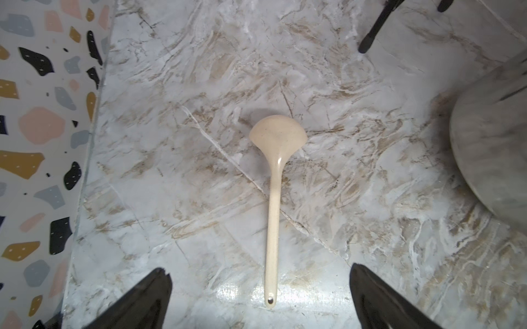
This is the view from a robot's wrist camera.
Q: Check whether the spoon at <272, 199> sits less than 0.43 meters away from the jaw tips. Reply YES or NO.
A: YES
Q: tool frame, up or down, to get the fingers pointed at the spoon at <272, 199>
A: down
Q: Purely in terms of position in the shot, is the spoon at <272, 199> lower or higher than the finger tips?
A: higher
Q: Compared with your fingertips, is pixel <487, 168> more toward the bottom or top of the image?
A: top
